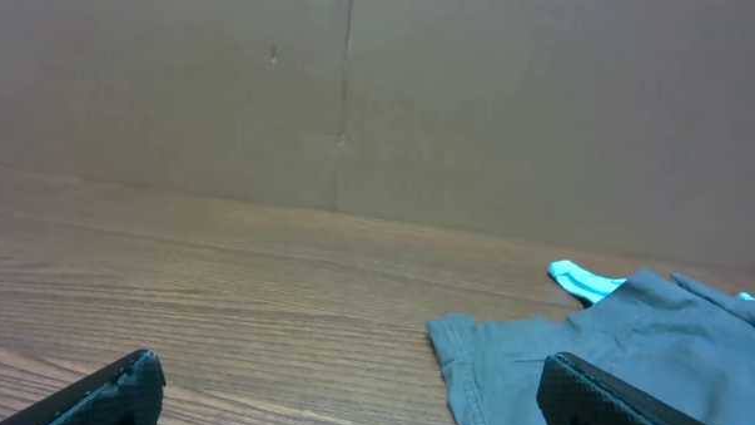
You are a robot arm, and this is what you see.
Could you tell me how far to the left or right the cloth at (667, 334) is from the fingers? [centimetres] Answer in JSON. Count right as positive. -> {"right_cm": 28.6}
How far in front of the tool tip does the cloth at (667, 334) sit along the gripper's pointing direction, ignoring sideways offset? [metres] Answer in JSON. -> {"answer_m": 0.221}
